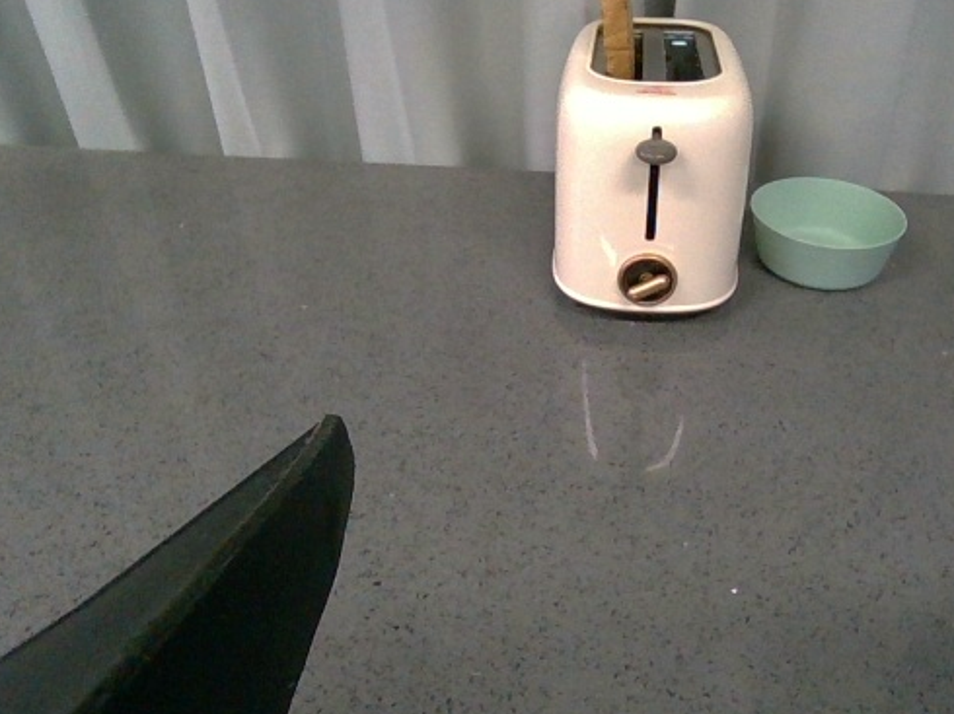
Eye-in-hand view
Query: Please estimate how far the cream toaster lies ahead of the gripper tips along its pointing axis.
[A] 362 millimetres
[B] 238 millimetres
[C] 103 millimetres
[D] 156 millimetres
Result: A
